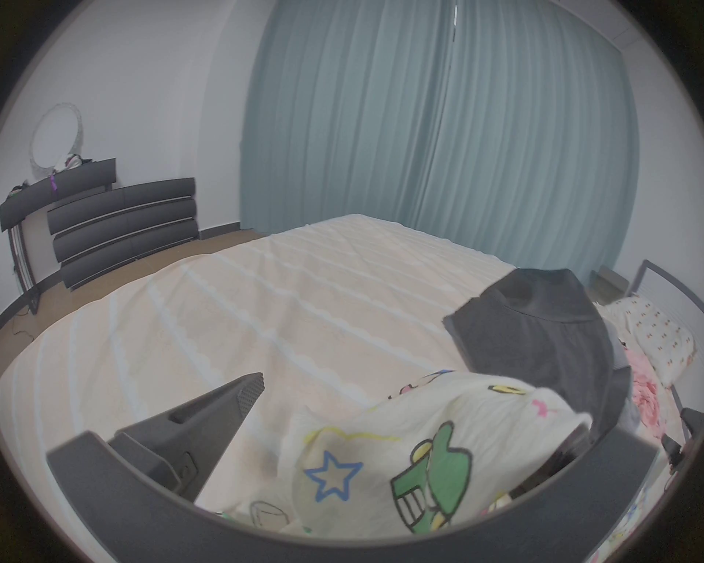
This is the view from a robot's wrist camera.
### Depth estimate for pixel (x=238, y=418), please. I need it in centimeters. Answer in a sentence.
From the lens, pixel (x=238, y=418) is about 6.7 centimeters away.

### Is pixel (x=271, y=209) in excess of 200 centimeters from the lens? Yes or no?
no

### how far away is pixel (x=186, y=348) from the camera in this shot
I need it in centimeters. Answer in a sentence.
Pixel (x=186, y=348) has a depth from the camera of 15.6 centimeters.

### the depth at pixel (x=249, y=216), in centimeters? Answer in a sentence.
From the lens, pixel (x=249, y=216) is about 171.5 centimeters away.

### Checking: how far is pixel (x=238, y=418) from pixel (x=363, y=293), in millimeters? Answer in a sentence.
The segment joining pixel (x=238, y=418) and pixel (x=363, y=293) has a length of 265 millimeters.

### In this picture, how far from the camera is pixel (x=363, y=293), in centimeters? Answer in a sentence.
Pixel (x=363, y=293) is at a depth of 31.9 centimeters.

